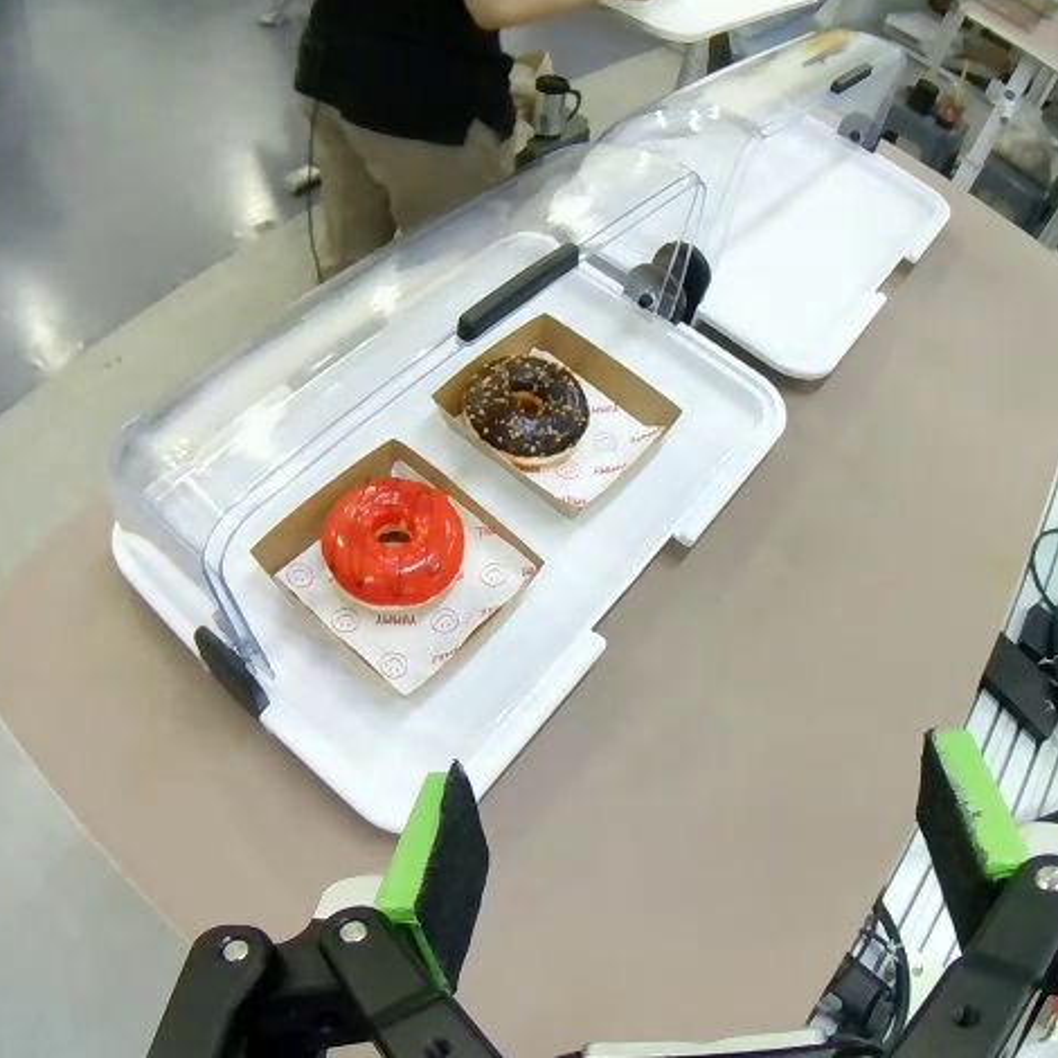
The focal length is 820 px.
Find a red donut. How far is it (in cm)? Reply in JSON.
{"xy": [392, 539], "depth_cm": 51.2}
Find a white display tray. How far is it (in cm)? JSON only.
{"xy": [372, 741], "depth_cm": 46.0}
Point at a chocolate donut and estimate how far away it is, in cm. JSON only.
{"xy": [527, 406], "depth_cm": 59.3}
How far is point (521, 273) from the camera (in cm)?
41.3
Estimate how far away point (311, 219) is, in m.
1.91
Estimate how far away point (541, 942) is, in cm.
43.2
